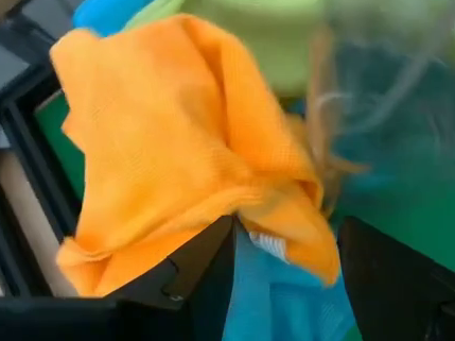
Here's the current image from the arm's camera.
the orange towel at 177,126 lateral side = left
the light blue towel at 105,11 lateral side = left
the light blue towel at 105,11 depth from viewpoint (cm) = 26
Aim at the orange towel at 177,126 image vertical direction = up
